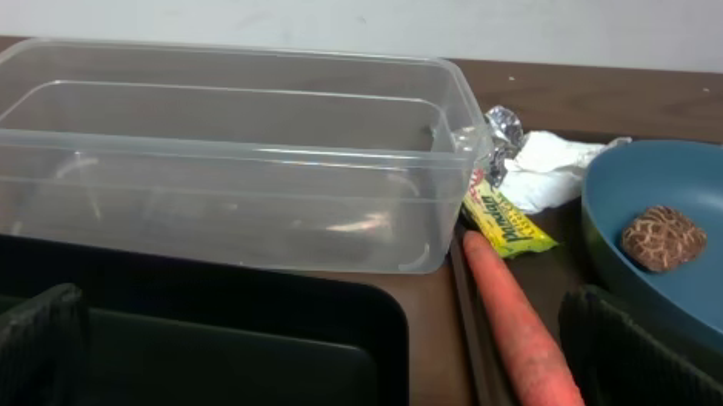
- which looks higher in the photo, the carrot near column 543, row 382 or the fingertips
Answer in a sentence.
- In the photo, the fingertips appear higher than the carrot near column 543, row 382.
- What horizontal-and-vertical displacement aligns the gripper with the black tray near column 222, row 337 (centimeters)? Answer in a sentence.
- Go 6 centimeters left and 15 centimeters down.
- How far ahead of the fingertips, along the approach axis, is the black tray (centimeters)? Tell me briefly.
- About 12 centimeters along the axis.
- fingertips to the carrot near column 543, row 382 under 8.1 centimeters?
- no
